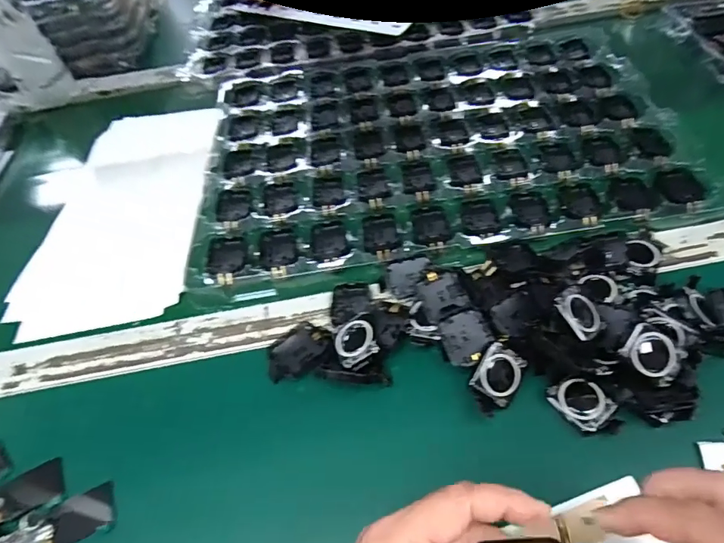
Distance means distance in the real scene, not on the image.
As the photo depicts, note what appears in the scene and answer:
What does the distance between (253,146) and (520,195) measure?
0.965 feet

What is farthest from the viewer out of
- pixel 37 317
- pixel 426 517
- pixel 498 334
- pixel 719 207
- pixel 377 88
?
pixel 377 88

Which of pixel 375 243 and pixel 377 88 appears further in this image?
pixel 377 88

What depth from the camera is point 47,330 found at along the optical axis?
427mm

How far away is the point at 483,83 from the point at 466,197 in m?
0.200

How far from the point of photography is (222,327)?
38.1 centimetres

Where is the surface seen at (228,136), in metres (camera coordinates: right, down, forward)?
(-0.152, -0.155, 0.533)

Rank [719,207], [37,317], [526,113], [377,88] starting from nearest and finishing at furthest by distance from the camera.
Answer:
1. [719,207]
2. [37,317]
3. [526,113]
4. [377,88]

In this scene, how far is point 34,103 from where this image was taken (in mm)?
640

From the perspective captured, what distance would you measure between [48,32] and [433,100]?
51.7cm

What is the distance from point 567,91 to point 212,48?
1.594 ft

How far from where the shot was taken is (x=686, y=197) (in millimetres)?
380

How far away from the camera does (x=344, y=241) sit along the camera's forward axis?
0.407 meters

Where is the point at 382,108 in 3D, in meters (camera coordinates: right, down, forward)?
(0.025, -0.191, 0.527)

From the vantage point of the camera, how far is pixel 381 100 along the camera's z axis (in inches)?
21.15

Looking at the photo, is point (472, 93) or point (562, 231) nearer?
point (562, 231)

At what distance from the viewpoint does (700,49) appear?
520 millimetres

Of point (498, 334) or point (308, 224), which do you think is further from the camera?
point (308, 224)

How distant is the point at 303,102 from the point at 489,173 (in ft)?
0.821

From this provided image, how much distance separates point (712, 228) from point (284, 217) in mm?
384

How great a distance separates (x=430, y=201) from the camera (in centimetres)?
42.3

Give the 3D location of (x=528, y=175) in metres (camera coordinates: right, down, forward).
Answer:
(0.164, -0.095, 0.429)

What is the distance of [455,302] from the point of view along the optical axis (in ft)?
1.124
